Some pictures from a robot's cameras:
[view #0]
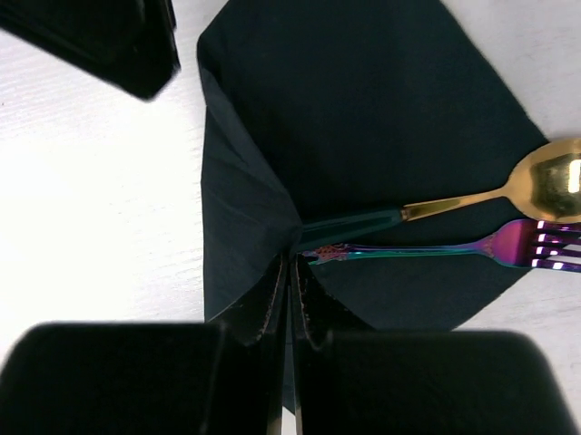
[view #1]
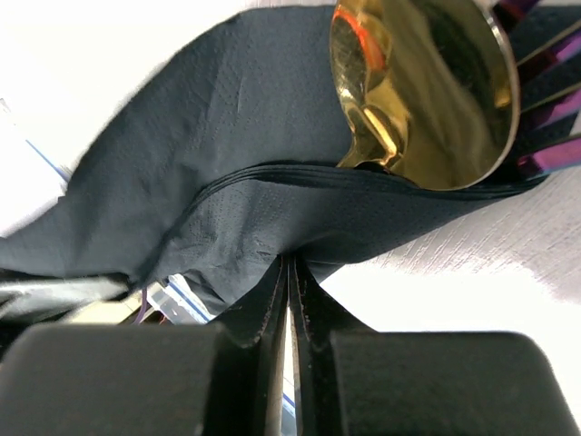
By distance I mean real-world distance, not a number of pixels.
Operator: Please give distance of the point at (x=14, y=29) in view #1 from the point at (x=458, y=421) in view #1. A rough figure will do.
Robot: It comes to 34 cm.
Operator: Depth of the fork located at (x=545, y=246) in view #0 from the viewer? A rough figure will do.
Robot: Roughly 18 cm.
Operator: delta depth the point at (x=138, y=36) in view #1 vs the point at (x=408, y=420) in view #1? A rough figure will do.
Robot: That's about 14 cm.
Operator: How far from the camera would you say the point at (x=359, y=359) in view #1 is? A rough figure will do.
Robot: Around 3 cm.
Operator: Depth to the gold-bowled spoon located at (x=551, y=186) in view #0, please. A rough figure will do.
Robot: It's roughly 16 cm from the lens.
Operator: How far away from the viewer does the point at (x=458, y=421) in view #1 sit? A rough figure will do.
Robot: I'd say 3 cm.
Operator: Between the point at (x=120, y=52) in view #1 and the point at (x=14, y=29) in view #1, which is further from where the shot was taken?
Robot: Looks like the point at (x=14, y=29) in view #1.
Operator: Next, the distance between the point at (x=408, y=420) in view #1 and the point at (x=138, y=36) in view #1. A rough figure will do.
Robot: 19 cm
